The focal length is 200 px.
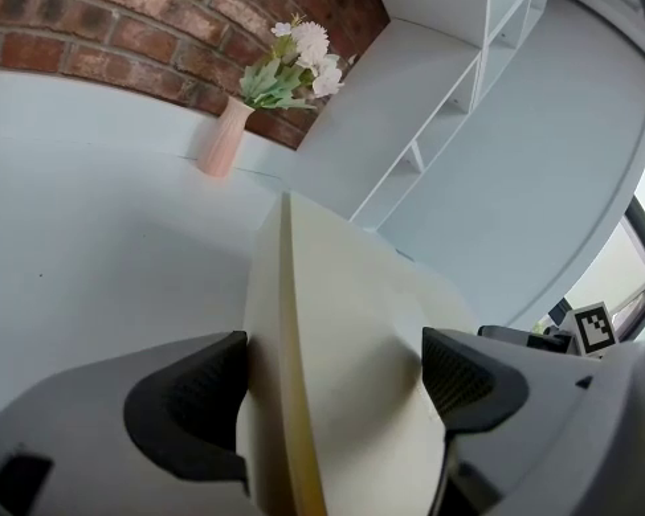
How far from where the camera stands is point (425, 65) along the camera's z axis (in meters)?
0.259

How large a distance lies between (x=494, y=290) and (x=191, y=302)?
3.387 ft

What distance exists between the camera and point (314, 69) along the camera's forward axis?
21.5 cm

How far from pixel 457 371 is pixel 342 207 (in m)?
0.383

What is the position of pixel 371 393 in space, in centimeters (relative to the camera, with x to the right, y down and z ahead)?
(1.9, 5.6, 7.3)

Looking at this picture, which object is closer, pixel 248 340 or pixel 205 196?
pixel 248 340

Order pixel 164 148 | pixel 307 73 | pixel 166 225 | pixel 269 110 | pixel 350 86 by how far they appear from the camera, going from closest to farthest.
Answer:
1. pixel 166 225
2. pixel 307 73
3. pixel 164 148
4. pixel 350 86
5. pixel 269 110

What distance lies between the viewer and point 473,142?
2.102 ft

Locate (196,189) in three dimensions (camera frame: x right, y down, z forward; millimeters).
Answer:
(-191, -98, 263)

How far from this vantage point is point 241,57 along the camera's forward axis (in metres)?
0.259

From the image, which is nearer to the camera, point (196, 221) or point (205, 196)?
point (196, 221)

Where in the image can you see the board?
[350, 340]

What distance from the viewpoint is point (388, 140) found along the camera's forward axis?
13.27 inches

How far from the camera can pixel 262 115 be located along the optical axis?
15.83 inches

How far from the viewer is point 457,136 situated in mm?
669

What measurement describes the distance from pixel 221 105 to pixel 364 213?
1.717ft

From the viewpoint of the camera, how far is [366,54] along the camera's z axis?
313mm

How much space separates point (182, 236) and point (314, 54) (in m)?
0.296
